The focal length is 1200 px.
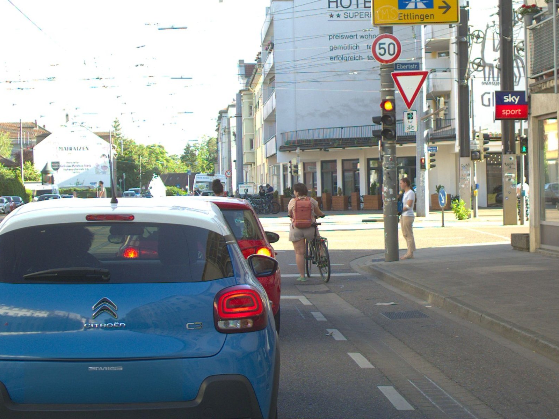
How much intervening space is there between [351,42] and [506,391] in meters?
66.0

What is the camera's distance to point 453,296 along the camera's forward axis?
50.4 feet

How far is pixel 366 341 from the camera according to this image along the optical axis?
1244cm

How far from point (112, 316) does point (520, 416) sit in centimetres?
371

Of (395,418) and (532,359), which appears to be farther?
(532,359)

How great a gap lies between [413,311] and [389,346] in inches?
125

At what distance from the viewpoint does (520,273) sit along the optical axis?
18.0 metres

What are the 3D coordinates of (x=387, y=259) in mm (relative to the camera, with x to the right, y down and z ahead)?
(2242, 1036, 24836)

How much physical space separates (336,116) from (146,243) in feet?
225

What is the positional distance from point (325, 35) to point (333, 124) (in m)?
5.50

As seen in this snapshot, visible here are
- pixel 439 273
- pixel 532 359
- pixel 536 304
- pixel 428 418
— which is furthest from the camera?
pixel 439 273

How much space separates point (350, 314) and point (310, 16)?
5991 centimetres

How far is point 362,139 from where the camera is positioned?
74.1 meters

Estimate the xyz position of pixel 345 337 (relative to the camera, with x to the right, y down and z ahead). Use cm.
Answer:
(69, 135, 1270)

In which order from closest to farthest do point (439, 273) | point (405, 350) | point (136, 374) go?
point (136, 374), point (405, 350), point (439, 273)

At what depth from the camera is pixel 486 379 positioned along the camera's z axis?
973 cm

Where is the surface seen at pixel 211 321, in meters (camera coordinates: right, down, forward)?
(-0.32, 0.52, 5.64)

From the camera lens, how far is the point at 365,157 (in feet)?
234

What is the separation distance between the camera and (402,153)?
6903 cm

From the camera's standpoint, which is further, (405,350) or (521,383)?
(405,350)

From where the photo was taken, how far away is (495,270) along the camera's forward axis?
19010 millimetres

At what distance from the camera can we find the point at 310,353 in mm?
11479

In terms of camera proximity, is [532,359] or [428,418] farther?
[532,359]
